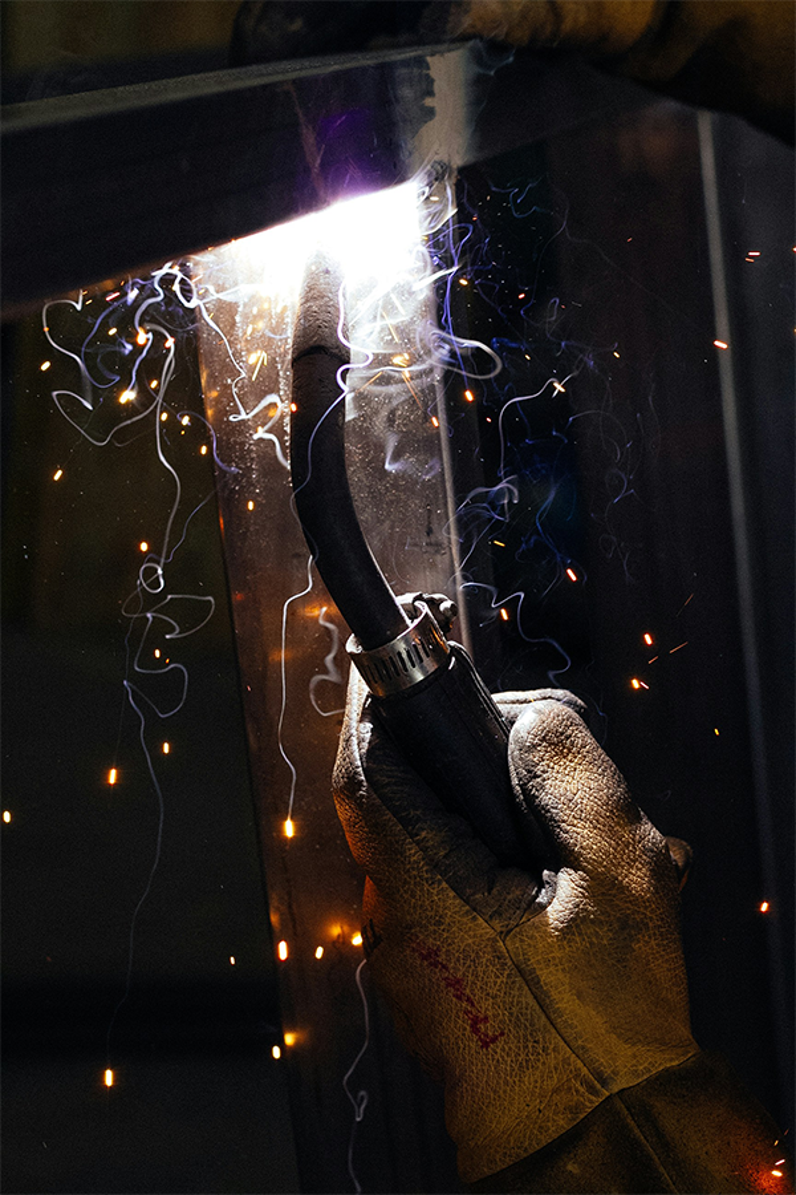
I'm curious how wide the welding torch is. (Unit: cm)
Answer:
approx. 3.8cm
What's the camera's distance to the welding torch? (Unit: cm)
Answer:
approx. 42.1cm
